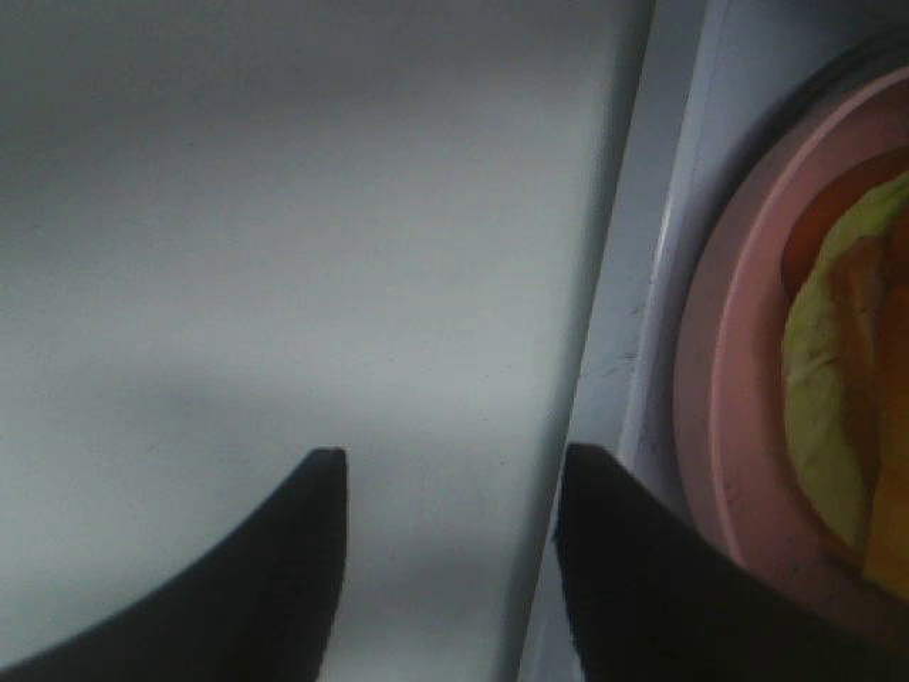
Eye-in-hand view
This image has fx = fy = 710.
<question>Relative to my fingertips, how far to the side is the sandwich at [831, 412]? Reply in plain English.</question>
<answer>It's 12.5 centimetres to the right.</answer>
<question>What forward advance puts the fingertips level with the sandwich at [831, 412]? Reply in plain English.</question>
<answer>10.3 centimetres forward.</answer>
